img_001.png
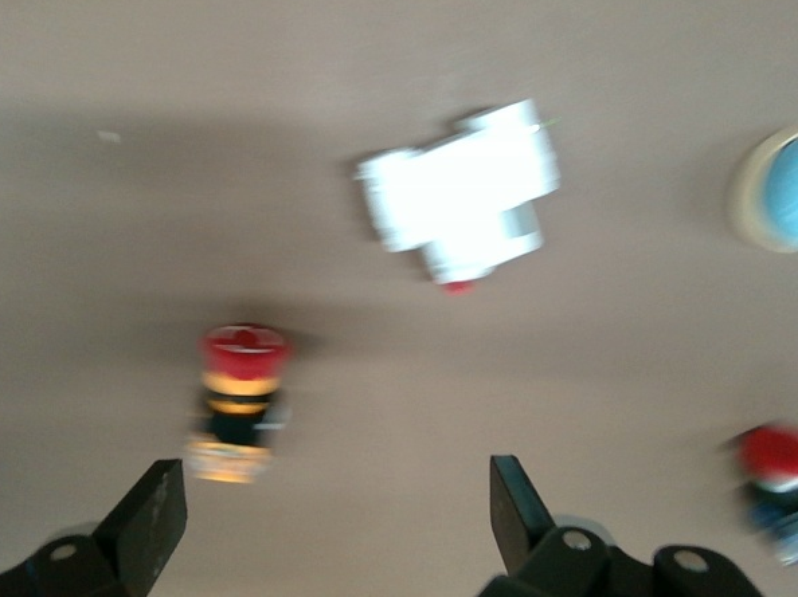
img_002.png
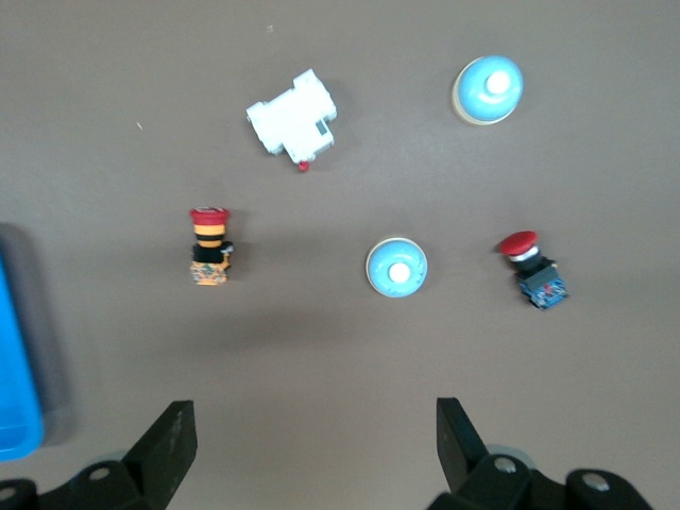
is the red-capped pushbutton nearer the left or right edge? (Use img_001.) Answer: left
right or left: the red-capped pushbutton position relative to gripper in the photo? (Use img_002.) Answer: right
